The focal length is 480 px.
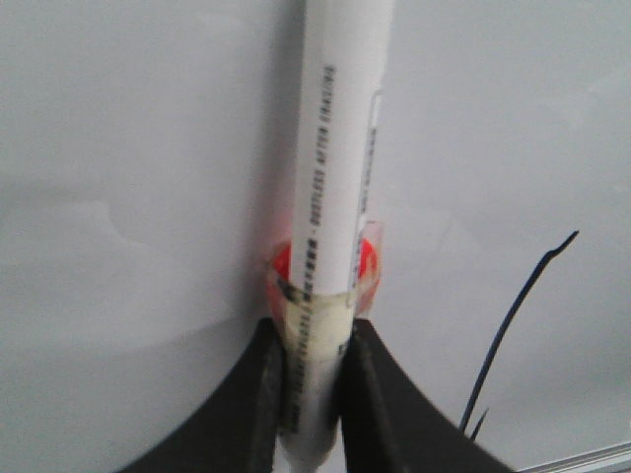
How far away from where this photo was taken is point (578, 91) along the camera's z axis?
120 millimetres

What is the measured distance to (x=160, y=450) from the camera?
0.205ft

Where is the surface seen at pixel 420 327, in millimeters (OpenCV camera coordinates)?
(32, 34, 150)

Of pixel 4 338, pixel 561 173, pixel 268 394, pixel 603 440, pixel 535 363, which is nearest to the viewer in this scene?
pixel 268 394

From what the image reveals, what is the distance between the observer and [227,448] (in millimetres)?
65

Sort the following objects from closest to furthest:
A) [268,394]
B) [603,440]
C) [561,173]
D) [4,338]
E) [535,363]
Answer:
[268,394]
[4,338]
[561,173]
[535,363]
[603,440]

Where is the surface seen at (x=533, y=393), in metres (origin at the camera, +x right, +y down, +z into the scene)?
(0.086, 0.070, 0.193)

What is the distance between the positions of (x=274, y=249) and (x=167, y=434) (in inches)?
2.66

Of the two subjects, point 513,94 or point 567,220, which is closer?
point 513,94

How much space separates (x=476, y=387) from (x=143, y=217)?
0.445 feet

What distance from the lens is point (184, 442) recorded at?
6.6 cm

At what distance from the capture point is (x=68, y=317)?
0.110 m

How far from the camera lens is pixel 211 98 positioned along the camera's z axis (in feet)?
0.306

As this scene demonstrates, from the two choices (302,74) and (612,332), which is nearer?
(302,74)

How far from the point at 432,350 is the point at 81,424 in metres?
0.104

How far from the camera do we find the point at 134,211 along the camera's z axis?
0.101 m

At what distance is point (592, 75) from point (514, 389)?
12.1 cm

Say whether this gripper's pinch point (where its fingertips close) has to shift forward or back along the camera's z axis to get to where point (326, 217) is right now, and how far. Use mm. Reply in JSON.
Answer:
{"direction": "back", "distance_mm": 22}

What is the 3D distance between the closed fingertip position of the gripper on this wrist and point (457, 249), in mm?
51

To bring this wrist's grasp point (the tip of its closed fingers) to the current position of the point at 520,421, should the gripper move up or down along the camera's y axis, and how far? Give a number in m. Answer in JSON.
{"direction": "down", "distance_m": 0.051}

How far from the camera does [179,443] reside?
0.216ft

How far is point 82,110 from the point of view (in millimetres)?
88

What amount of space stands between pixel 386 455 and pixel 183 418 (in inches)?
3.59

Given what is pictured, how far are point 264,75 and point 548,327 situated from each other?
136mm

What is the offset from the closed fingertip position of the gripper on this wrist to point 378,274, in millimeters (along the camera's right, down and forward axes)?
(16, -18, 9)

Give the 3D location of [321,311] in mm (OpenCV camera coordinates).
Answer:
(1, 20, 102)
